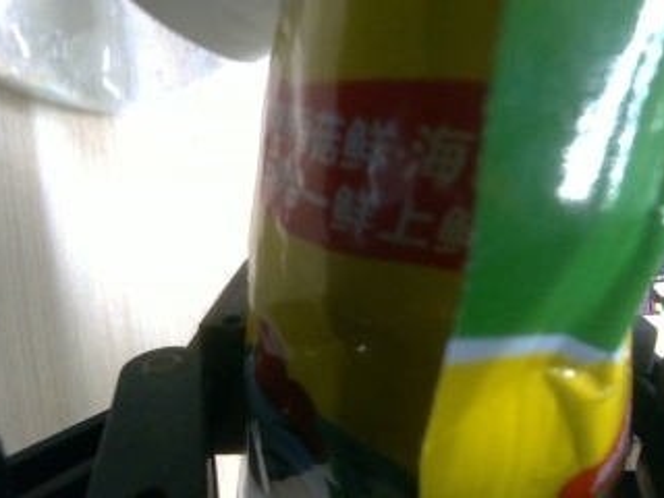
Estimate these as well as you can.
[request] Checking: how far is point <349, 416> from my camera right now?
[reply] 5.8 centimeters.
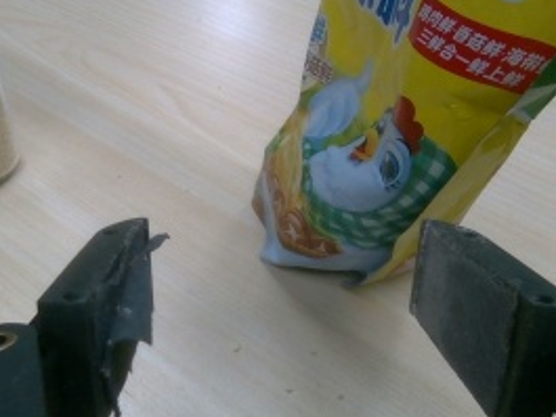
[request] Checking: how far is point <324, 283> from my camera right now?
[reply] 20.3 centimeters.
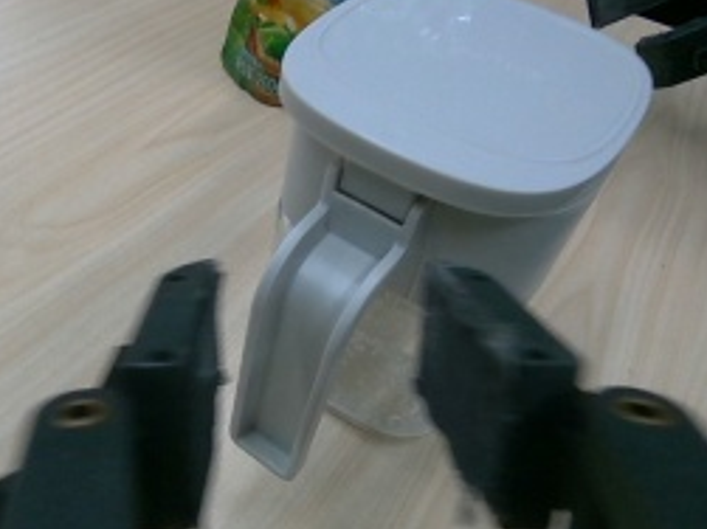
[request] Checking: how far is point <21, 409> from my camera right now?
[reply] 18.1 centimeters.
